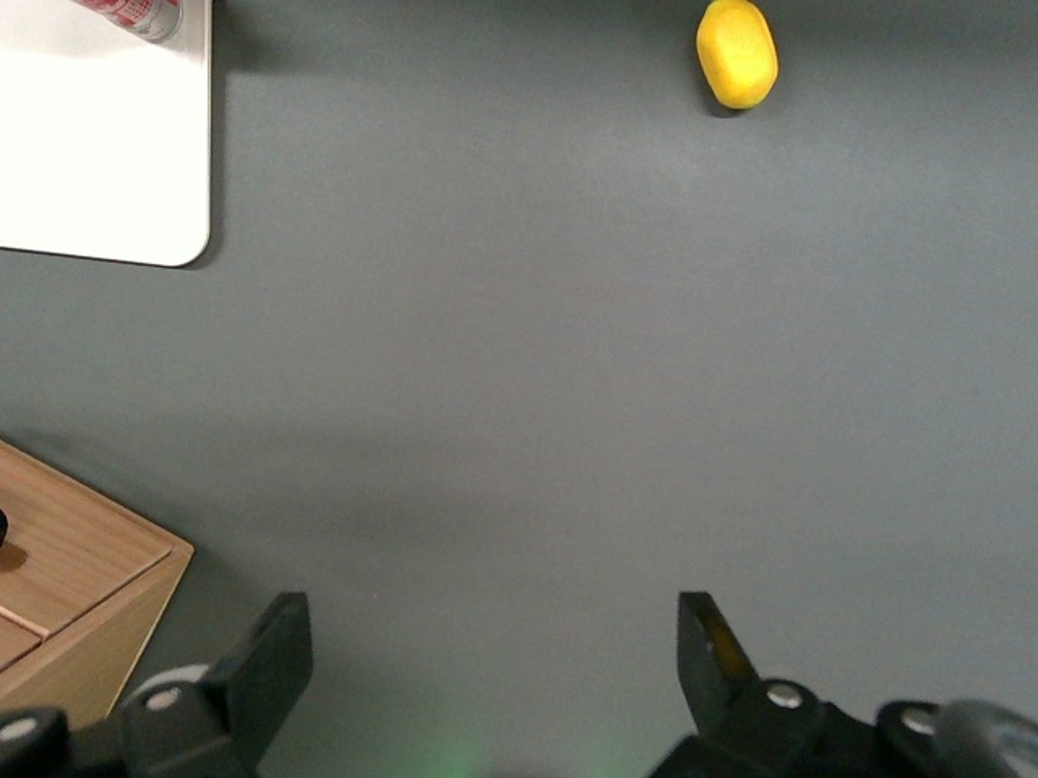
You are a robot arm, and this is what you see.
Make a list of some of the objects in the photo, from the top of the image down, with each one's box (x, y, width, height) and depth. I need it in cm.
white board: [0, 0, 212, 266], 53.1 cm
yellow lemon: [696, 0, 82, 109], 47.5 cm
wooden drawer box: [0, 442, 191, 284], 49.8 cm

